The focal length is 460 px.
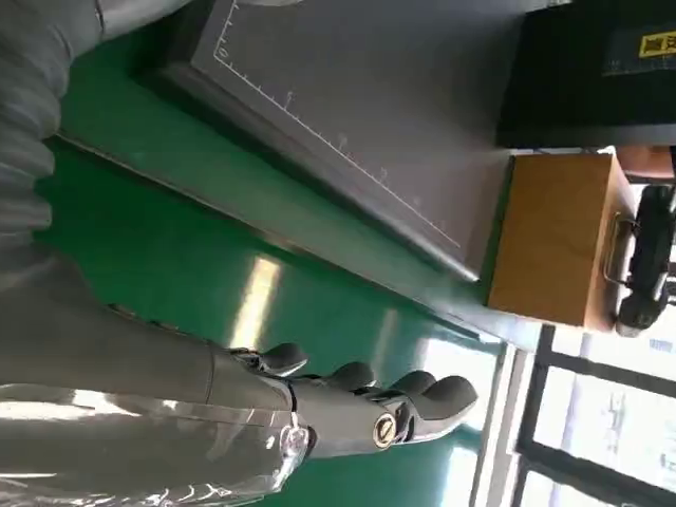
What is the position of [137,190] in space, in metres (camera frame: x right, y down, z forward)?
(-0.117, -0.037, 0.274)

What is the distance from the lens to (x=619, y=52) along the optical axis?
42.4 cm

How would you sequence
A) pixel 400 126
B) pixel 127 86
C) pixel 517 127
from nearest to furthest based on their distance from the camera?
1. pixel 127 86
2. pixel 400 126
3. pixel 517 127

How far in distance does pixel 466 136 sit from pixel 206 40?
27.9 centimetres

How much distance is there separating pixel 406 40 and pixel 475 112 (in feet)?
0.425

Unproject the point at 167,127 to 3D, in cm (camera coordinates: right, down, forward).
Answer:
(-9.5, -7.1, 26.0)

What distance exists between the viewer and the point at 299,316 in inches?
15.14

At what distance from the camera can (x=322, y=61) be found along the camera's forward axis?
0.290m

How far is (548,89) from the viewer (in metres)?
0.460

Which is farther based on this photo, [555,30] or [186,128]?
[555,30]

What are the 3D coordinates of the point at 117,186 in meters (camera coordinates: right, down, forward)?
(-0.125, -0.038, 0.265)

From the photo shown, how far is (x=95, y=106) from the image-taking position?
0.762ft

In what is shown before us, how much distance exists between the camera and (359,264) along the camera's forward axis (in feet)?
1.306

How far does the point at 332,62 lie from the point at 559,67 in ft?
0.957

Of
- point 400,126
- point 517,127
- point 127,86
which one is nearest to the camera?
point 127,86

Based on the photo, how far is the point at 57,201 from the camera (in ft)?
0.800

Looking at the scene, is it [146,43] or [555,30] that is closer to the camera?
[146,43]

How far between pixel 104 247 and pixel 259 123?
11.3 cm

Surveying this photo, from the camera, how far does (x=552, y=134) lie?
45.4 cm

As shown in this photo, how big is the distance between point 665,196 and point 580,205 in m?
0.104

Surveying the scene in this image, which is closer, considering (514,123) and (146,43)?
(146,43)

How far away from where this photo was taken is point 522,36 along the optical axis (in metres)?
0.498

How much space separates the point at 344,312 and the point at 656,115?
0.328 m
